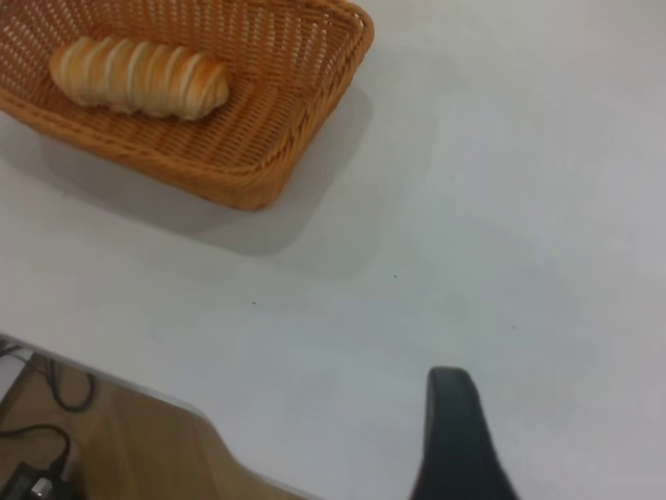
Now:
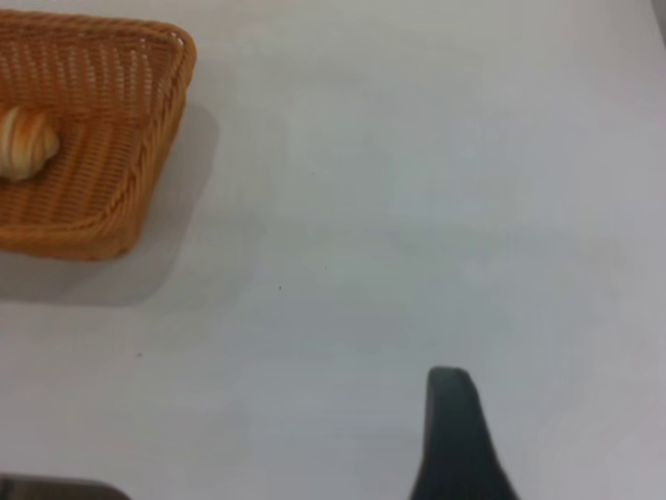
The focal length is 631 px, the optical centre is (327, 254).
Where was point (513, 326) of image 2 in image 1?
[624, 374]
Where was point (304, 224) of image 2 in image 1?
[433, 221]
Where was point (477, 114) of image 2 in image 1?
[636, 153]
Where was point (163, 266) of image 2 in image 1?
[293, 228]
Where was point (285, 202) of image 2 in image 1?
[420, 196]
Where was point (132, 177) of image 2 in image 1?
[291, 139]
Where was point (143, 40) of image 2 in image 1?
[326, 15]
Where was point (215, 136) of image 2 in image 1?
[368, 120]
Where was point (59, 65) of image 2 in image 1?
[246, 24]
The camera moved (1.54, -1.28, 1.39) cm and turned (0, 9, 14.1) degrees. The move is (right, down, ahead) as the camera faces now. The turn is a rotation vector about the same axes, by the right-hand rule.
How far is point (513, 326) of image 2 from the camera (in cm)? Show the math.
Match in image 1: (624, 374)
Lens distortion: small
Without the rotation = (624, 374) rotated by (0, -9, -14.1) degrees = (530, 307)
Disparity in y = 307 − 326 = -19 px
Pixels from centre = 307 − 254 = 53 px
Depth = (focal length × move down − pixels from centre × move ahead) / disparity = (631 × (-1.28) − 53 × 1.39) / (-19) = (-807.68 − 73.67) / (-19) = -881.35 / (-19) = 46.4 cm
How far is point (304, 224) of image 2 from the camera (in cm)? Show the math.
Match in image 1: (433, 221)
Lens distortion: small
Without the rotation = (433, 221) rotated by (0, -9, -14.1) degrees = (323, 209)
Disparity in x = 323 − 304 = 19 px
Pixels from centre = 323 − 327 = -4 px
Depth = (focal length × move right − pixels from centre × move ahead) / disparity = (631 × 1.54 − (-4) × 1.39) / 19 = (971.74 − (-5.56)) / 19 = 977.3 / 19 = 51.4 cm
